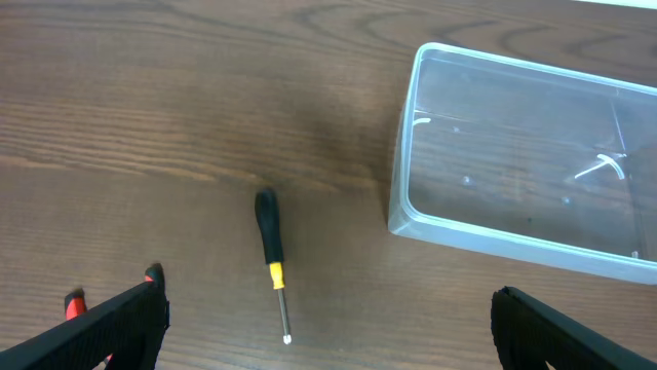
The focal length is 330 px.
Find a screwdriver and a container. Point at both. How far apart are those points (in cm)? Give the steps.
Screwdriver: at (265, 198), depth ≈ 34.5 cm
Container: at (526, 173), depth ≈ 39.1 cm
Gap across the image ≈ 29.9 cm
Depth gap = 39.1 − 34.5 = 4.6 cm
Total distance = √(gap across the image² + depth gap²) = √(29.9² + 4.6²) = 30.3 cm
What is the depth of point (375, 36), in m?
0.457
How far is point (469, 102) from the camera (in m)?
0.392
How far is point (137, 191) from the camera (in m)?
0.350
